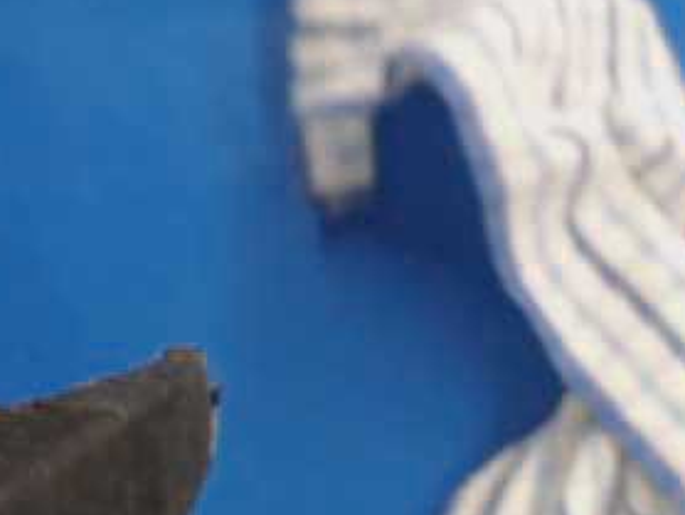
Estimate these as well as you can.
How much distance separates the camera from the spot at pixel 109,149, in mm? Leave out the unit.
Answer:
500
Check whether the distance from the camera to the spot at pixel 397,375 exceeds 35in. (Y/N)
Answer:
N
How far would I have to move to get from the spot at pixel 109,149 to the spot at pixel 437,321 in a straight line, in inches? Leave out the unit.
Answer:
4.6
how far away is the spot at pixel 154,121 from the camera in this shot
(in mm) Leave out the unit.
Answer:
501
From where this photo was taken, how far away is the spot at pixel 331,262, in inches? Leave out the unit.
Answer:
18.9
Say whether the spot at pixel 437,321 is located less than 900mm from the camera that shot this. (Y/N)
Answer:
Y
